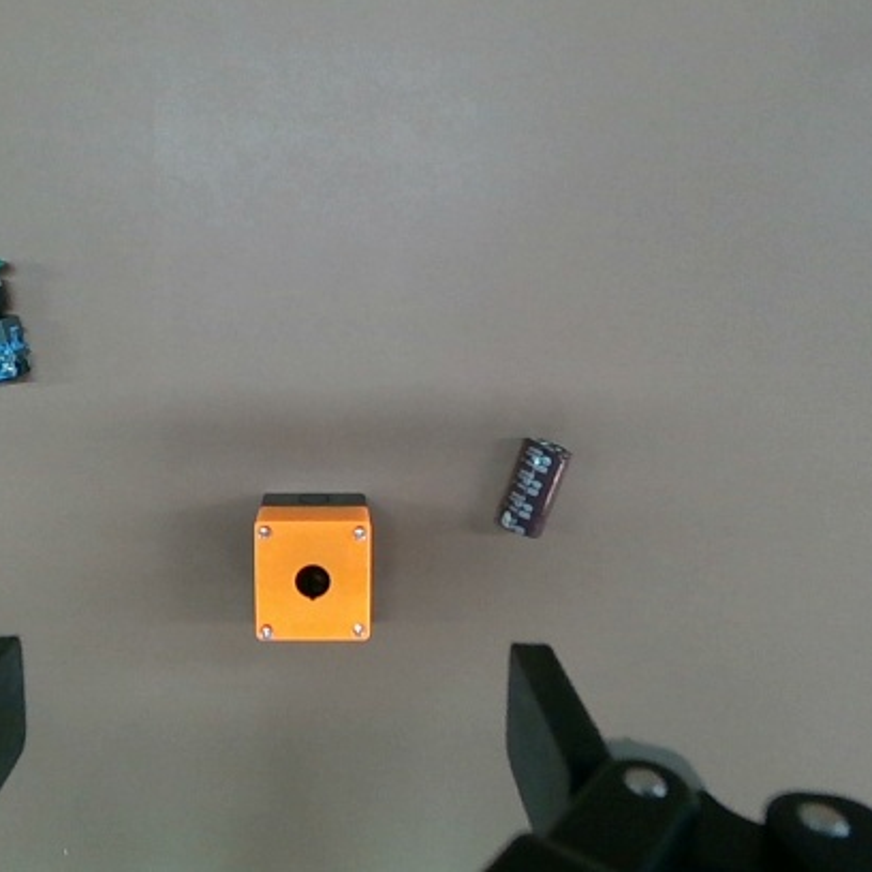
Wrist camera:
Q1. Estimate the left/right move needed to align the gripper with the orange box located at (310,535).
A1. Compared with the fingertips, the orange box sits off to the side by 0.3 centimeters right.

Q2. What distance along the pointing axis separates the jaws from the orange box?
A2. The approach-axis offset between the TCP and the orange box is 34.2 centimeters.

